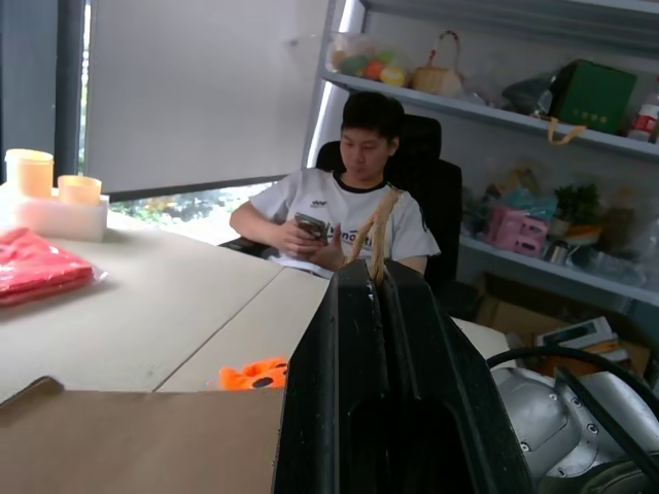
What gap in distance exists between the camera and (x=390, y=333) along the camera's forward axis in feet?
0.235

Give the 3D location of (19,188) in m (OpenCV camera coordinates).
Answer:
(-0.468, -0.092, 0.606)

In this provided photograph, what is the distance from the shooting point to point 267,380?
370 millimetres

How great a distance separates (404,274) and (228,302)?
1.692 ft

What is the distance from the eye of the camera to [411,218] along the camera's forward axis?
121.4 cm

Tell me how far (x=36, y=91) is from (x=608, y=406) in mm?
1169

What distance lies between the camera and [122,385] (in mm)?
369

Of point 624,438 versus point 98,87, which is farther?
point 98,87

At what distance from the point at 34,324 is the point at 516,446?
1.636ft

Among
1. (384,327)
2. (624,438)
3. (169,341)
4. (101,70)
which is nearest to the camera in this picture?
(384,327)

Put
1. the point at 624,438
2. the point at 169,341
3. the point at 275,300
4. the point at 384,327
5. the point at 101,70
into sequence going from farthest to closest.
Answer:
the point at 101,70 → the point at 275,300 → the point at 169,341 → the point at 624,438 → the point at 384,327

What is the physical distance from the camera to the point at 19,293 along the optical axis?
44.2 cm

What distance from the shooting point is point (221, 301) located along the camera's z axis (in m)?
0.564

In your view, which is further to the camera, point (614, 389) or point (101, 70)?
point (101, 70)

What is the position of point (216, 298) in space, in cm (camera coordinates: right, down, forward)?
(-15.6, 6.9, 56.7)

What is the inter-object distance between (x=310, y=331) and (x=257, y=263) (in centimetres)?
66.6

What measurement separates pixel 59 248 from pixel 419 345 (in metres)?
0.622

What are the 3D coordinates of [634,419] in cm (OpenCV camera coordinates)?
(15.1, 8.4, 19.8)

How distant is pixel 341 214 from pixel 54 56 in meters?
0.782

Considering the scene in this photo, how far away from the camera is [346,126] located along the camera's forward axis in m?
1.101

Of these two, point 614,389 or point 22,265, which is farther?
point 22,265

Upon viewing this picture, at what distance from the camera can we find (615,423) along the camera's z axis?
0.628 ft

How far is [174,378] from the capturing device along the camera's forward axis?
0.395 m
